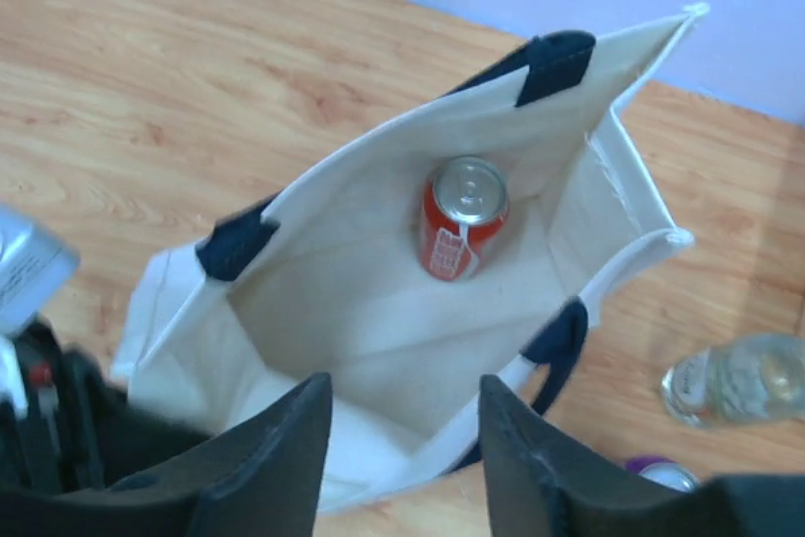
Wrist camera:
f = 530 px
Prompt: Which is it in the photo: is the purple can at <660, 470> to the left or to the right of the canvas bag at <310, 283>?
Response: Right.

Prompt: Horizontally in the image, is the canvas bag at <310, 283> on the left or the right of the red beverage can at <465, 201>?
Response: Left.

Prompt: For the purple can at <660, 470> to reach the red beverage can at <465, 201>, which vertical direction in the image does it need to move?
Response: Up.

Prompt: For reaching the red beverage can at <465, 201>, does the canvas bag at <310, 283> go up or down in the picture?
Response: Up.

